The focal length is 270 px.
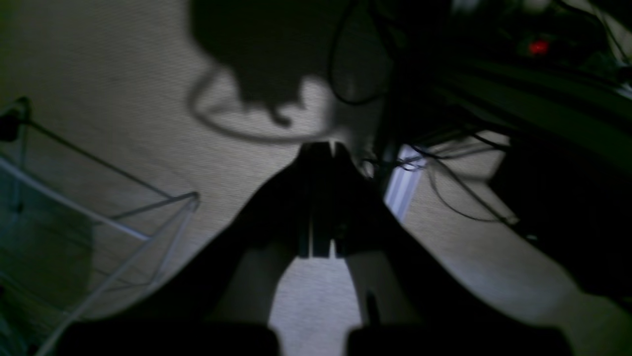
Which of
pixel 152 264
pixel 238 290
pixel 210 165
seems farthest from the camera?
pixel 152 264

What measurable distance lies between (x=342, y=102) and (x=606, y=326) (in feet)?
3.224

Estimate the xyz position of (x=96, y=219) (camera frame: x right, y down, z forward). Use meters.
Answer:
(-0.625, 0.108, 0.738)

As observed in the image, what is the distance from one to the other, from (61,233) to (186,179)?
453 millimetres

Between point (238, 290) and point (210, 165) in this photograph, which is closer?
point (238, 290)

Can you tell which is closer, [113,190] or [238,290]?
[238,290]

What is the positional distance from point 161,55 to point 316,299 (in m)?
0.727

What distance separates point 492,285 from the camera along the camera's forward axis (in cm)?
72.3

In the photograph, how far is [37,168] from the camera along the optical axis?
723mm

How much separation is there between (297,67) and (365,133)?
0.195 meters

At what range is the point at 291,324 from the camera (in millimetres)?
844

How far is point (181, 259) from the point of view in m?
0.822

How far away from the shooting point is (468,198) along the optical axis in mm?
621

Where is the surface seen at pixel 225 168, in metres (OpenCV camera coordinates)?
(-0.235, -0.030, 0.662)

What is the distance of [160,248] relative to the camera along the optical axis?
81.1 centimetres

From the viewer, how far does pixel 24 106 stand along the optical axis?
0.641m

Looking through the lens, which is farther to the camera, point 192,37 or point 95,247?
point 95,247

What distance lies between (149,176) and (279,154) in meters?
0.360

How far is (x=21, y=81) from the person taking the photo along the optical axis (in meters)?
0.612

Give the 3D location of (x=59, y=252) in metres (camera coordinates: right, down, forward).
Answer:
(-0.807, 0.222, 0.814)

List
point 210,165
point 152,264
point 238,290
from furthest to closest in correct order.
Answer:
point 152,264 → point 210,165 → point 238,290

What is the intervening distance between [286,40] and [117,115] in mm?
443

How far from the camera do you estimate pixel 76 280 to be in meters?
0.861
